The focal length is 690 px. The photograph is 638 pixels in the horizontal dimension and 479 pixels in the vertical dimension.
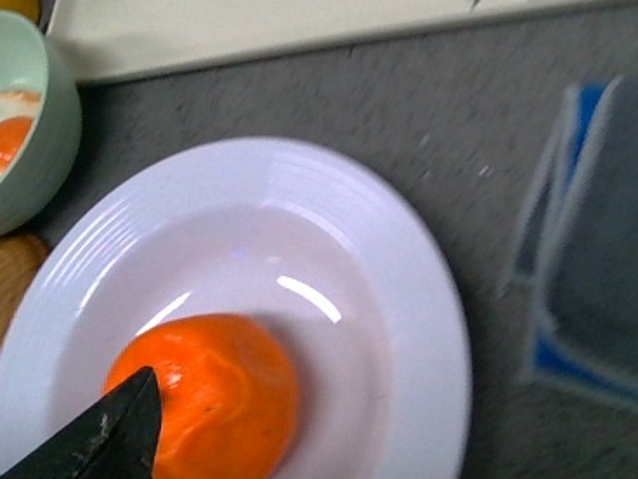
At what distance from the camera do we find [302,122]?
0.35 meters

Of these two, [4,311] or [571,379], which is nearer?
[571,379]

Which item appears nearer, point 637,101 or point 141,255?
point 637,101

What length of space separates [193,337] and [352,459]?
3.06 inches

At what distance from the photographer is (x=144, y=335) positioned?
27.1 cm

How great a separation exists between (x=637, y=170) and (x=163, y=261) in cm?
21.4

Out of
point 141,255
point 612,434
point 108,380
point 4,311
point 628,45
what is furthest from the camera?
point 4,311

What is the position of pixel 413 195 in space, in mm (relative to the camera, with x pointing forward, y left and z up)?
(309, -43, 20)

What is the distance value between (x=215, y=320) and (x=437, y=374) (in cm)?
8.9

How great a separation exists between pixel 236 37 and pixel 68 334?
0.18 meters

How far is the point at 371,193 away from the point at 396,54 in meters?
0.10

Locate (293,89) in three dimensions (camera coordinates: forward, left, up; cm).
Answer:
(36.1, 1.3, 7.8)

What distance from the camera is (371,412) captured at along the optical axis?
27.3 cm

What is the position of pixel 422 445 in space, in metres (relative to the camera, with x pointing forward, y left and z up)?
(0.243, -0.037, -0.073)

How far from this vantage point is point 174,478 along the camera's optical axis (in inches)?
9.64

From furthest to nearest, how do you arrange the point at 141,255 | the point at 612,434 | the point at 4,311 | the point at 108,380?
the point at 4,311 → the point at 141,255 → the point at 108,380 → the point at 612,434

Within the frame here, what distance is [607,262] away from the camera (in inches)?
9.89

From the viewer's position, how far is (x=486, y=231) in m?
0.29

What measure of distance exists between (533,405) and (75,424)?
0.20 metres

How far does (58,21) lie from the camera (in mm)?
448

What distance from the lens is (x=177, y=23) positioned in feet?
1.35

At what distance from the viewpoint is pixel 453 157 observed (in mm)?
308

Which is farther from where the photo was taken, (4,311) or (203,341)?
(4,311)
